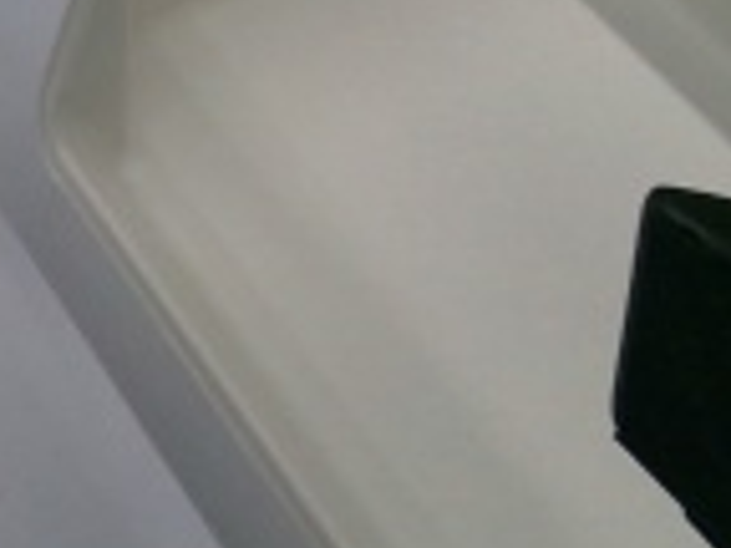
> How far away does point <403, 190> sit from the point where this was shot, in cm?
30.4 centimetres
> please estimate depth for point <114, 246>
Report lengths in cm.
24.9 centimetres
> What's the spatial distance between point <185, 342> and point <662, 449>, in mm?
157 millimetres
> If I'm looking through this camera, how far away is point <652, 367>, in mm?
102 millimetres
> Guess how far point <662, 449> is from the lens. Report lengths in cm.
10.3 centimetres
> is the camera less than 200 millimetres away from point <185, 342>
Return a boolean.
false
